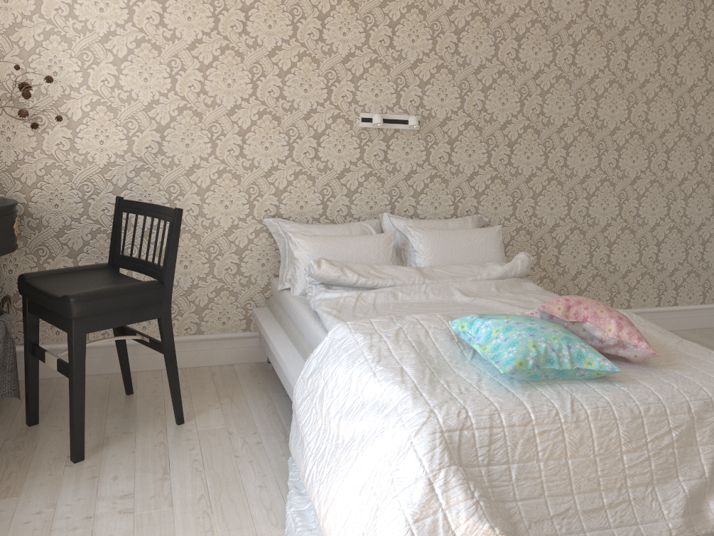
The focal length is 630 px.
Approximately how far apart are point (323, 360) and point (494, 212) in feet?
5.93

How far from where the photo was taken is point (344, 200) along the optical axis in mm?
3192

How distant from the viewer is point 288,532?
1.89m

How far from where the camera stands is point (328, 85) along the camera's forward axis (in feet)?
9.95

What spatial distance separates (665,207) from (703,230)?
1.20 ft

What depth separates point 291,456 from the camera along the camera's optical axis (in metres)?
2.21

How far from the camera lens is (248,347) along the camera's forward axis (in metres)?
3.18

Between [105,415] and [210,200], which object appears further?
[210,200]

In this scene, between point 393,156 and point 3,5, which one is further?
point 393,156

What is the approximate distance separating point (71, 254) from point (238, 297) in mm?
786

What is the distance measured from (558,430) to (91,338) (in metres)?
2.18

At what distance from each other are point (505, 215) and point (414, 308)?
125 centimetres

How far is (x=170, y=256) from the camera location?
233 cm

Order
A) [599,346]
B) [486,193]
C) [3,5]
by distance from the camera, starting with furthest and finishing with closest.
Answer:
[486,193], [3,5], [599,346]

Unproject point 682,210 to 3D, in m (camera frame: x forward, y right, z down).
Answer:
(3.92, 2.05, -0.36)

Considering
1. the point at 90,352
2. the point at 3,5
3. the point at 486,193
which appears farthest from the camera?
the point at 486,193

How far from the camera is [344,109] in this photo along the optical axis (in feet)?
10.1

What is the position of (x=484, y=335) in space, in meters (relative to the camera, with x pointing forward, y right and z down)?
(1.89, 0.38, 0.20)

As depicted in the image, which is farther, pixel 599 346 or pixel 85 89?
pixel 85 89

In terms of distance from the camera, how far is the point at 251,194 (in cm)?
303

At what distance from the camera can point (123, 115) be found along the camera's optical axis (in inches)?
109

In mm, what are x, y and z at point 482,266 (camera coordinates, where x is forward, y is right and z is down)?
(2983, 592, -7)

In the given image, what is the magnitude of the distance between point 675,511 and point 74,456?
1851 millimetres
